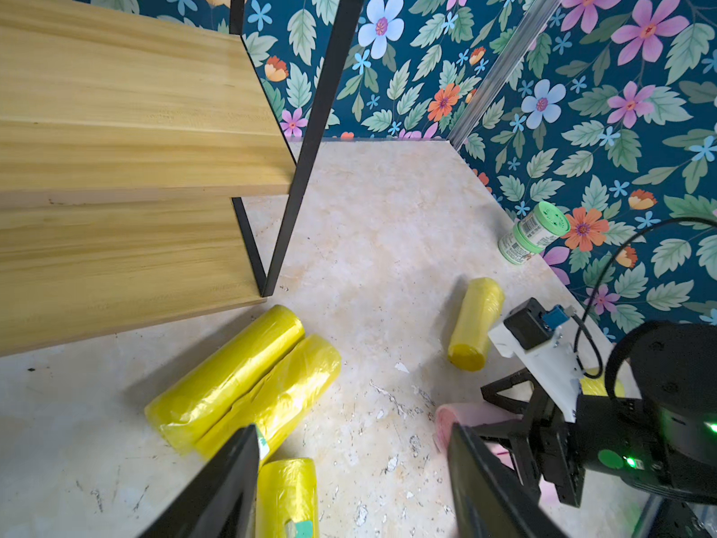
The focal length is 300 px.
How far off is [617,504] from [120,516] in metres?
0.567

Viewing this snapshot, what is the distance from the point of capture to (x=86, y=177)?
6.76 inches

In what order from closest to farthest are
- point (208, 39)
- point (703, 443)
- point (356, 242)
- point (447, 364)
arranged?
point (703, 443), point (208, 39), point (447, 364), point (356, 242)

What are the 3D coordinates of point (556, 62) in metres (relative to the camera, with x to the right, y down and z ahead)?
(0.413, -0.404, 0.626)

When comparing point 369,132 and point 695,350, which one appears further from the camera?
point 369,132

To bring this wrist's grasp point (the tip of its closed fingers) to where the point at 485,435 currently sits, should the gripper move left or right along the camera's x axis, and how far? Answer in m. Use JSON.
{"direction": "right", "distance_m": 0.112}

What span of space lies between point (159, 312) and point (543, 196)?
781 mm

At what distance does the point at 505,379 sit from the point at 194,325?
342 millimetres

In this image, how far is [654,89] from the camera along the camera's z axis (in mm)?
523

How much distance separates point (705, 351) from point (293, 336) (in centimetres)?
30.0

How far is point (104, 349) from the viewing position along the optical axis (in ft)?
0.915

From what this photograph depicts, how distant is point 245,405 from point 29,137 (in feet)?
0.714

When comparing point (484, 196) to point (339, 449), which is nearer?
point (339, 449)

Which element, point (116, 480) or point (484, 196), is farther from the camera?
point (484, 196)

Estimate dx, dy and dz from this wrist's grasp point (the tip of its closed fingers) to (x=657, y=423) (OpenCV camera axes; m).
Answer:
(0.178, 0.035, 0.083)

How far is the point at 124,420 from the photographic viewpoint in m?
0.258

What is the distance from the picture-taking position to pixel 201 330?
0.320 metres

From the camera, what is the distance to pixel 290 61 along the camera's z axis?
48.1 centimetres

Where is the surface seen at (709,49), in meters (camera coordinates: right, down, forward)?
(0.545, -0.320, 0.468)

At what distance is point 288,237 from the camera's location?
0.278 m

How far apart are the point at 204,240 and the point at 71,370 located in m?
0.169

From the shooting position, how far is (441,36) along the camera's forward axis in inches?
22.58

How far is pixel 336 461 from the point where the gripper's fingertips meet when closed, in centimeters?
24.4

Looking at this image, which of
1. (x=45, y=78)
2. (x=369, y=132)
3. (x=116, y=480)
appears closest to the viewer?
(x=45, y=78)

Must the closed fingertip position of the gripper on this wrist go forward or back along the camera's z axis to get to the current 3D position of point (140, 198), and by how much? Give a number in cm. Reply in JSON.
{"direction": "forward", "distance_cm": 9.0}

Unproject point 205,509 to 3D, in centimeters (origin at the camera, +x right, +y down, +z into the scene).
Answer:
(-3.3, 4.9, 6.5)

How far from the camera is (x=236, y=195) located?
21.4 centimetres
